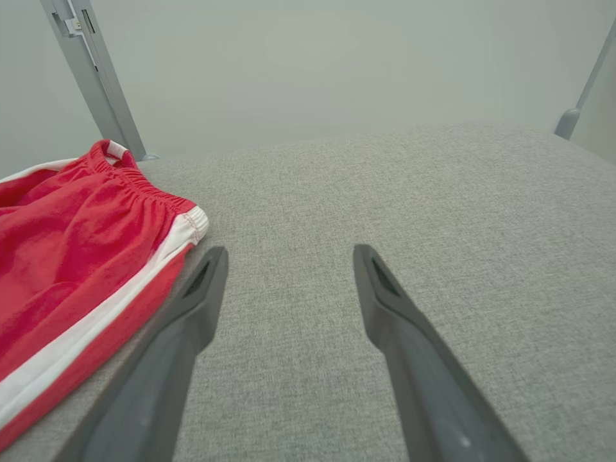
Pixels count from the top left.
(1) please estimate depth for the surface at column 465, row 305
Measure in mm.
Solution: Around 185 millimetres
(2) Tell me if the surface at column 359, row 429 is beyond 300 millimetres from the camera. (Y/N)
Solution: N
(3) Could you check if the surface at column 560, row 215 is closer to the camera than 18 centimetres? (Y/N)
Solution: N
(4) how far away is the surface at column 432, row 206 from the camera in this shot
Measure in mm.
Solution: Around 255 millimetres
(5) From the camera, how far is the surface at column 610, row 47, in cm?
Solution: Around 65.8 centimetres
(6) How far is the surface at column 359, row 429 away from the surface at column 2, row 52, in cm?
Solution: Around 75.1 centimetres
